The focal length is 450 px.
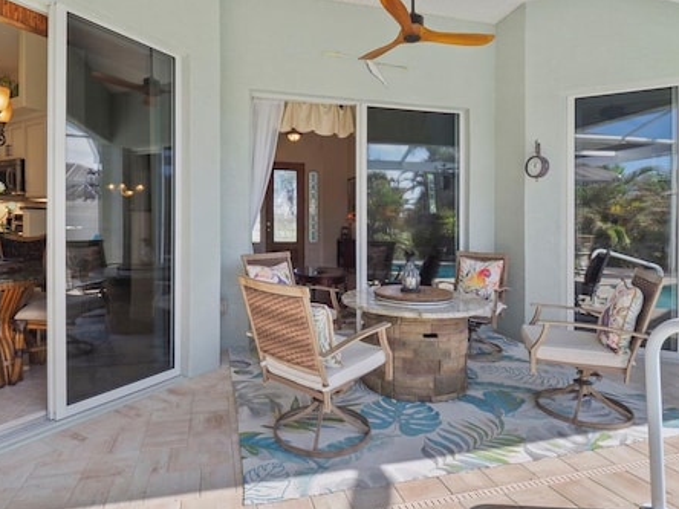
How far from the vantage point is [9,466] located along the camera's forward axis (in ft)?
7.66

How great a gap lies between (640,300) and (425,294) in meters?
1.31

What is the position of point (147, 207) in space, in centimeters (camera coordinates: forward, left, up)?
(333, 143, 36)

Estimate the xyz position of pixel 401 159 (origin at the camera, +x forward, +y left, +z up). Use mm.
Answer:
(4948, -683, 1056)

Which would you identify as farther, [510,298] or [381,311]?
[510,298]

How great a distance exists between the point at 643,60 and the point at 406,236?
273cm

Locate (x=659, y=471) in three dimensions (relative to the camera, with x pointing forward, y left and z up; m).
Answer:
(2.01, -1.37, -0.92)

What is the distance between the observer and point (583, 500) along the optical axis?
2138mm

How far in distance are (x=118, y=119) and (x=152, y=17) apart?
778 millimetres

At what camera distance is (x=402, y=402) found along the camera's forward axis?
3.15 meters

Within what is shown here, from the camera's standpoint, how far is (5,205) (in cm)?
601

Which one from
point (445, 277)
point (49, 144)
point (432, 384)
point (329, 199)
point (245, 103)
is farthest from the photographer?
point (329, 199)

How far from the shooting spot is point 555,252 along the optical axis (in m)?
4.56

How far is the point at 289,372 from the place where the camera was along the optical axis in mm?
2490

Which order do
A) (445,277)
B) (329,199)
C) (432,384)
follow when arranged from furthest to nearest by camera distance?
(329,199) → (445,277) → (432,384)

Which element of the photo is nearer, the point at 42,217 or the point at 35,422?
the point at 35,422

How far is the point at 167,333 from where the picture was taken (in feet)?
11.6

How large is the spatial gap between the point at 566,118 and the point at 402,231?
1990mm

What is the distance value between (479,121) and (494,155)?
1.37 feet

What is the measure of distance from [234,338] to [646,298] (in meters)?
3.34

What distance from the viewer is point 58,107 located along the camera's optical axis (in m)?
2.64

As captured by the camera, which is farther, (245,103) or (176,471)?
(245,103)

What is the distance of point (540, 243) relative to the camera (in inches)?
180
